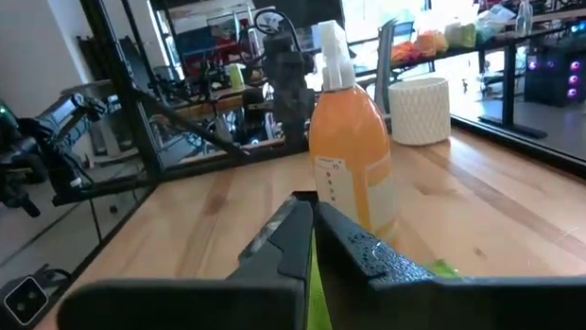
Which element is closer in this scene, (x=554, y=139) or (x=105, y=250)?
(x=105, y=250)

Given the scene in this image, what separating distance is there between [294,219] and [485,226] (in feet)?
1.214

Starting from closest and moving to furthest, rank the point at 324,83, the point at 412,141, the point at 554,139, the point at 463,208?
the point at 324,83
the point at 463,208
the point at 412,141
the point at 554,139

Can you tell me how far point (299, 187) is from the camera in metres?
0.582

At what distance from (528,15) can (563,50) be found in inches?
35.65

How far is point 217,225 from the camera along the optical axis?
1.673 feet

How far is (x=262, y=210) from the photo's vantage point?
0.527m

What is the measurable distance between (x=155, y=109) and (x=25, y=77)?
322.1cm

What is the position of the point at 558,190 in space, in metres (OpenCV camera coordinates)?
(0.352, 0.034, 0.405)

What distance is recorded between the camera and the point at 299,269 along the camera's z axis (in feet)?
0.203

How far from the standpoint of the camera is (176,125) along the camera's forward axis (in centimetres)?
76.6

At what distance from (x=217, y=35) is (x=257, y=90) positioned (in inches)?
117.21

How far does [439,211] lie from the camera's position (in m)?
0.418

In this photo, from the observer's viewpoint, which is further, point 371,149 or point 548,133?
point 548,133

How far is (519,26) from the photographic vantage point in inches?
99.37

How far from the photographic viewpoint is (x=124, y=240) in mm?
529

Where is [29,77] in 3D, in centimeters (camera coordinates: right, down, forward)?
(-254.1, -84.8, 293.1)

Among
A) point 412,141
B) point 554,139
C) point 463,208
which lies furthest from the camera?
point 554,139

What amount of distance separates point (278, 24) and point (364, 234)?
26.07 inches

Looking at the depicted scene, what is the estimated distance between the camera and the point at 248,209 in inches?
21.33

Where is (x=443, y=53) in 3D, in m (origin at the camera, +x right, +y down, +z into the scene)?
(1.146, -0.848, 2.332)

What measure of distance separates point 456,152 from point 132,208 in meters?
0.669

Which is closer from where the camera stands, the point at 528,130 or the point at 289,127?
the point at 289,127
